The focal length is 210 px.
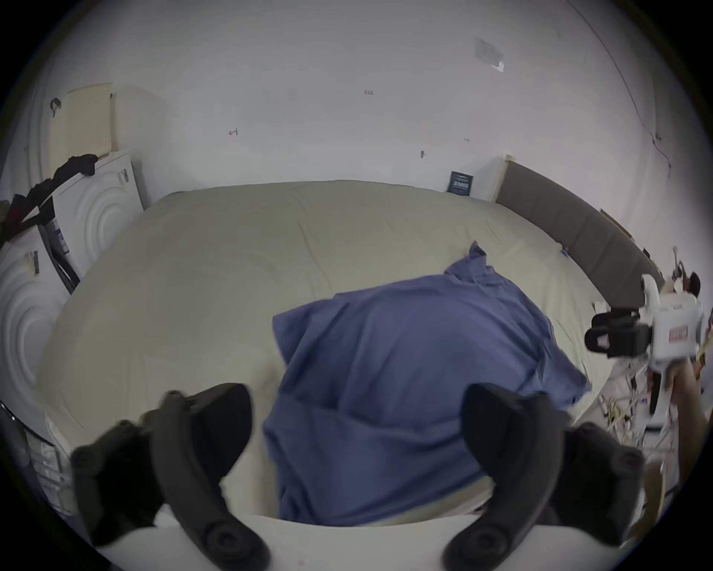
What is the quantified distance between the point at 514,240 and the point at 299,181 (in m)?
1.021

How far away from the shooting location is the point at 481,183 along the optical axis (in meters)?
1.120

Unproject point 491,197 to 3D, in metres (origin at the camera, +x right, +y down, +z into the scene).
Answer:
(0.919, -0.609, 1.175)

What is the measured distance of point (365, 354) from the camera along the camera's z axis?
0.287 meters

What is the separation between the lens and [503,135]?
88.7cm

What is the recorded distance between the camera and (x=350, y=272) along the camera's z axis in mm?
424

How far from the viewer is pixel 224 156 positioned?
786 mm

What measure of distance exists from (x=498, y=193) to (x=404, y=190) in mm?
723

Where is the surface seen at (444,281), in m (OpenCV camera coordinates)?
(0.186, -0.010, 0.422)

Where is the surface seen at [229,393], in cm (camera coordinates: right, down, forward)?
(-5.3, 4.5, 7.0)

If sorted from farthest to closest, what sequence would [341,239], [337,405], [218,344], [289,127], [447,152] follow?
[447,152], [289,127], [341,239], [218,344], [337,405]

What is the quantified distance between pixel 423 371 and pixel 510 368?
0.174 meters

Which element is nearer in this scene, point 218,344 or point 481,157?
point 218,344

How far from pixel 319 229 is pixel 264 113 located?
2.449ft

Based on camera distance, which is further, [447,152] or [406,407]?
[447,152]

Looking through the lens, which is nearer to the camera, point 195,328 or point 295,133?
point 195,328

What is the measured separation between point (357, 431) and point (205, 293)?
350 mm

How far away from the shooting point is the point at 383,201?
0.756m

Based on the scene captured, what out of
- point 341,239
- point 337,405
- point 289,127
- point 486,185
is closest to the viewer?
point 337,405

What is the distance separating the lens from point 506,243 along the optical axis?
0.643m

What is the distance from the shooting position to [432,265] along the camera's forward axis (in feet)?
1.571

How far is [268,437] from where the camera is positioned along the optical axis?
7.50 inches

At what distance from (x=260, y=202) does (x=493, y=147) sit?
1357mm
